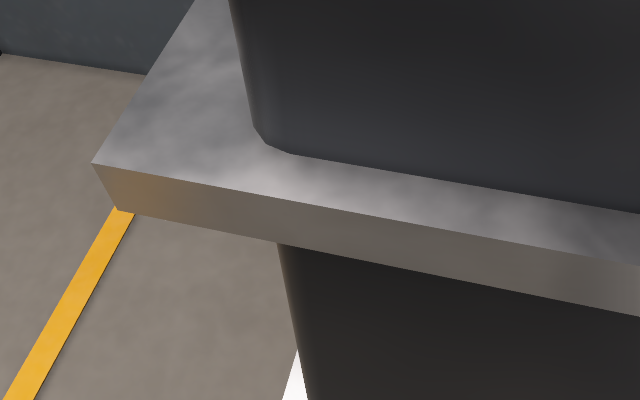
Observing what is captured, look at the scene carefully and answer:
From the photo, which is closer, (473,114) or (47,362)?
(473,114)

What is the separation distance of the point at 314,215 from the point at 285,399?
506 millimetres

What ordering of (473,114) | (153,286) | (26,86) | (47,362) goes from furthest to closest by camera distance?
1. (26,86)
2. (153,286)
3. (47,362)
4. (473,114)

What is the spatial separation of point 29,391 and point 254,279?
500 millimetres

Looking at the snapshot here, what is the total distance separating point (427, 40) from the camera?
15.5 cm

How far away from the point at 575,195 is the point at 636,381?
147 mm

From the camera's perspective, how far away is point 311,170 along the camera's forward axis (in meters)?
0.204

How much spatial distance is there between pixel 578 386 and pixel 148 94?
25.7cm

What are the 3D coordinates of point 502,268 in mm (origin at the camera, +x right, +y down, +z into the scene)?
(62, 23, 196)

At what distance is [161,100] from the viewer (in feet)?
0.750

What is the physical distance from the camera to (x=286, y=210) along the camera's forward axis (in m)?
0.202

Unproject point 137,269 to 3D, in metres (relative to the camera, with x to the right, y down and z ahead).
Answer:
(-0.418, 0.159, 1.321)

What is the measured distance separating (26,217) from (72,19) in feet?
1.900

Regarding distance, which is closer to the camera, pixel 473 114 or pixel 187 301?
pixel 473 114

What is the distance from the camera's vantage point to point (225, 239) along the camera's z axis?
1359mm

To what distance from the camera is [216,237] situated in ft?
4.473

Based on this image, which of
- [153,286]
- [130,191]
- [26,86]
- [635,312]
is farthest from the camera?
[26,86]

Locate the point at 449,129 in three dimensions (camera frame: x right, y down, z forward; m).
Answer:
(0.040, -0.022, 0.179)

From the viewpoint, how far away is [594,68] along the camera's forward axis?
0.148m

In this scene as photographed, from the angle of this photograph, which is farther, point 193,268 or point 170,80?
point 193,268

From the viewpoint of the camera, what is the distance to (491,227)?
7.34 inches

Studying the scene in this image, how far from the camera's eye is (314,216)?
201mm

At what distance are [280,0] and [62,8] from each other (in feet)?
5.447
